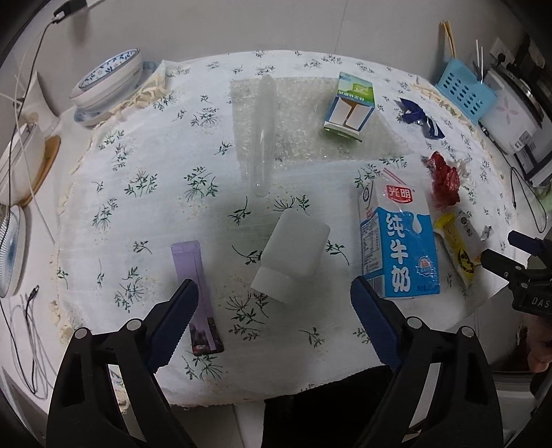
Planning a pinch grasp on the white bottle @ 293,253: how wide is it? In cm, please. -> That'd be about 4.3 centimetres.
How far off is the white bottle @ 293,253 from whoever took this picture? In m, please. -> The camera is 0.161 metres from the white bottle @ 293,253.
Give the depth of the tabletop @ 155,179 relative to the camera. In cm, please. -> 21.3 centimetres.
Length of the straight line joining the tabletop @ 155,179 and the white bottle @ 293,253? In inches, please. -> About 6.9 inches, straight-line.
